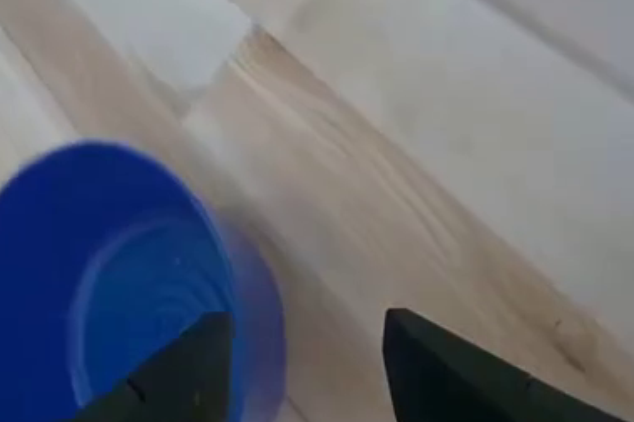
claw tip to the blue bowl at (x=101, y=260) distance:
12.0 cm
